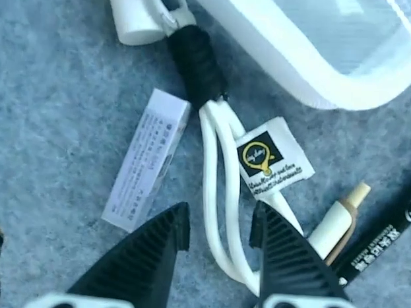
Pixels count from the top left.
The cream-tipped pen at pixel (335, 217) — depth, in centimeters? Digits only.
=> 12.9
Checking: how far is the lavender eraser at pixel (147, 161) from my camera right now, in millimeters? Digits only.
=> 123
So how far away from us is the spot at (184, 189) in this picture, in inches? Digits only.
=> 5.5
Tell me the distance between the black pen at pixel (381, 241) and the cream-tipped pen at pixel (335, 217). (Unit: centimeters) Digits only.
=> 2.3
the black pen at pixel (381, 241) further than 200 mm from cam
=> no
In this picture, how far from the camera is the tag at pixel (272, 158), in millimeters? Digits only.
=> 127
